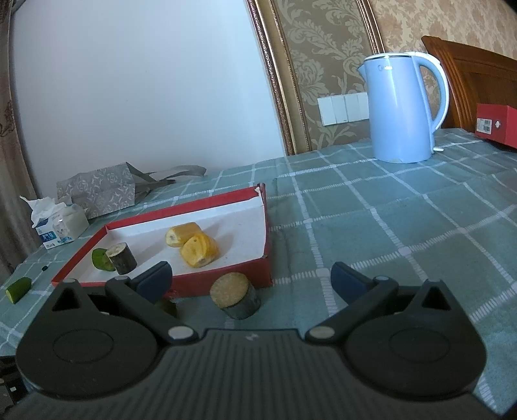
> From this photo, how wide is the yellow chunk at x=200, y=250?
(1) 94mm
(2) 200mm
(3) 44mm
(3) 44mm
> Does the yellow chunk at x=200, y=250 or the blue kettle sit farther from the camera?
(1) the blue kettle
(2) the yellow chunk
(1) the blue kettle
